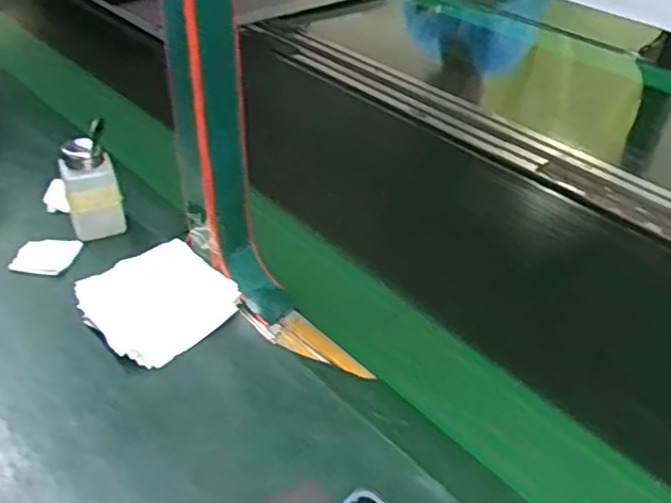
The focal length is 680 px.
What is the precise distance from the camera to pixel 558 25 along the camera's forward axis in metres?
1.47

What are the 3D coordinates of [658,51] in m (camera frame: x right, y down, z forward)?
(0.576, -0.357, 1.217)

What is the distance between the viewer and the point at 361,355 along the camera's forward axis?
2.209ft

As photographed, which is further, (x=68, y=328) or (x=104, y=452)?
(x=68, y=328)

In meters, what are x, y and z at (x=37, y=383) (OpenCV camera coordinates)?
(-0.246, 0.109, 0.564)

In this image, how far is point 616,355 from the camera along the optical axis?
883 millimetres

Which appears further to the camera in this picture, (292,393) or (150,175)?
(150,175)

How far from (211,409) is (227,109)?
274 millimetres

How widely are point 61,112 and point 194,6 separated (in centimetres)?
27.0

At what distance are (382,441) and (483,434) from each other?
0.15 metres

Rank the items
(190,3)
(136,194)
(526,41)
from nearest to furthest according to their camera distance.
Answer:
(190,3), (136,194), (526,41)

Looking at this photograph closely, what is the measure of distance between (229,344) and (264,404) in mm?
74

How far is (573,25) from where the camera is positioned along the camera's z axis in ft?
4.81

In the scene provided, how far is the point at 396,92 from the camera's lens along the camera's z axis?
0.91 meters

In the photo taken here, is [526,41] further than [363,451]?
Yes

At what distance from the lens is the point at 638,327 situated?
85.7cm

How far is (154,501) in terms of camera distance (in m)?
0.49

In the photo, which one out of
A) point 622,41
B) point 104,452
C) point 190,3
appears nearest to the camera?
point 104,452

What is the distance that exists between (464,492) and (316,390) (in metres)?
0.14

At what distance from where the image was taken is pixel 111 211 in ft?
2.25

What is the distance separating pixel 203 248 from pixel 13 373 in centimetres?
19.3

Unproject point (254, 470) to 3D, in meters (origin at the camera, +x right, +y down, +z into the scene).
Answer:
(-0.062, 0.167, 0.519)

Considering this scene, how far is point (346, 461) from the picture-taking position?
52.5cm
